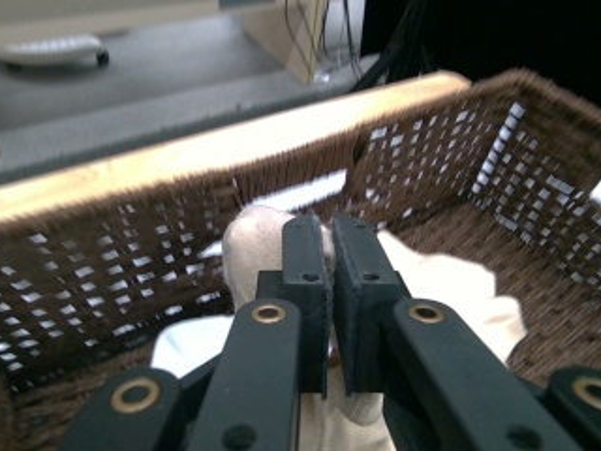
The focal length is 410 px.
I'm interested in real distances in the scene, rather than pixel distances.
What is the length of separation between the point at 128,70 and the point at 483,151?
5.631 feet

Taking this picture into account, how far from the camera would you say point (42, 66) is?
64.79 inches

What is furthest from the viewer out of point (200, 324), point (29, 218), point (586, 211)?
point (586, 211)

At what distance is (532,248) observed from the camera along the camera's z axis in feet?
1.099

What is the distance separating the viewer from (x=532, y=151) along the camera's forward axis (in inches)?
12.09

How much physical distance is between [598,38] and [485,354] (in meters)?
1.330

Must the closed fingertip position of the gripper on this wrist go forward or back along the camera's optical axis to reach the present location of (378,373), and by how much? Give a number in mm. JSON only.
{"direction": "back", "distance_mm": 30}

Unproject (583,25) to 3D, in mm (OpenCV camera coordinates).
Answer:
(726, -516, 1076)

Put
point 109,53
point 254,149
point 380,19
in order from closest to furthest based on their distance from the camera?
point 254,149, point 380,19, point 109,53

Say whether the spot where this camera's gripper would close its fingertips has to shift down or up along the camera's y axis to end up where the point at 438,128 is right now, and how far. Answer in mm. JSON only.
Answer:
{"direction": "up", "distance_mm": 74}

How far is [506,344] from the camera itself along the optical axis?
264 millimetres

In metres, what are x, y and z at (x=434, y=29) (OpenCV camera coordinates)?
(0.429, -0.630, 1.322)

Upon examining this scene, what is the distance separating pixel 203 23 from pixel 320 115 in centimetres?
190.2

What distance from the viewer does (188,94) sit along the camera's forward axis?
5.226ft

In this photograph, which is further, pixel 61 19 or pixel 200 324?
pixel 61 19

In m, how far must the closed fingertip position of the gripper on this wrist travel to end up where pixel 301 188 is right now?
0.140

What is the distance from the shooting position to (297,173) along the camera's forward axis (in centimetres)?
23.6

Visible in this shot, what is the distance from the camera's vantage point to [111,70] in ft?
5.493

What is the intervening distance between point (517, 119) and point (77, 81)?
5.701ft

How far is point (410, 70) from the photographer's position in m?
1.429

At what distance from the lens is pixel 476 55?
1353 millimetres

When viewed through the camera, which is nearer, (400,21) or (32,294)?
(32,294)

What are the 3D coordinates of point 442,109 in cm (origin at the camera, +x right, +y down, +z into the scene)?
(9.4, -7.7, 27.5)

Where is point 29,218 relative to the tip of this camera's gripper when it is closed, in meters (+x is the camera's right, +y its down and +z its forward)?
(-0.120, -0.010, 0.054)

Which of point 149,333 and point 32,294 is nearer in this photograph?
point 32,294

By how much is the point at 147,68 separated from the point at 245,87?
44.0 cm

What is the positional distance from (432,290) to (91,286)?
0.208m
